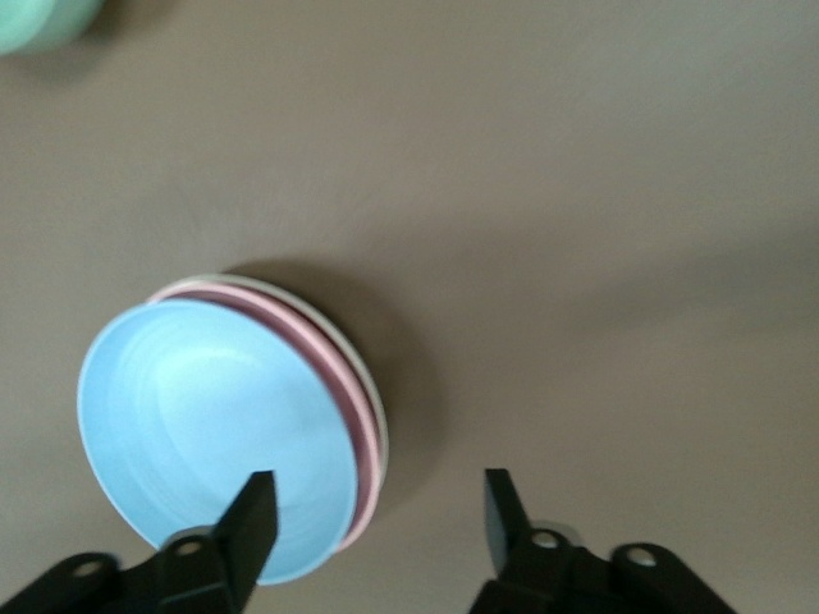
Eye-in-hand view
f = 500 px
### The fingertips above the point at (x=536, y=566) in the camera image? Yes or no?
Yes.

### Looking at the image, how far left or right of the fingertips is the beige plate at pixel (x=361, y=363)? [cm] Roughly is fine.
Around 2 cm to the left.

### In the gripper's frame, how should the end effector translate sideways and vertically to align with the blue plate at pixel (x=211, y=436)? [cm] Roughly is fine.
To line the gripper up with the blue plate at pixel (x=211, y=436) in its own frame, it should move 12 cm to the left and 4 cm down.

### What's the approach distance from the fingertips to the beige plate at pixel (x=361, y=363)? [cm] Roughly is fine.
The beige plate at pixel (x=361, y=363) is 14 cm ahead.

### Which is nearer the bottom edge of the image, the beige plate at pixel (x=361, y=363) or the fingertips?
The fingertips are nearer the bottom of the image than the beige plate at pixel (x=361, y=363).

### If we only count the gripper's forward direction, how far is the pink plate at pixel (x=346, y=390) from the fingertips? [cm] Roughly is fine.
Approx. 11 cm.

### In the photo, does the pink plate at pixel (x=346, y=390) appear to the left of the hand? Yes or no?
Yes.

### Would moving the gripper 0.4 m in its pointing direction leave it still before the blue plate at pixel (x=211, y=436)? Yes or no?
No.

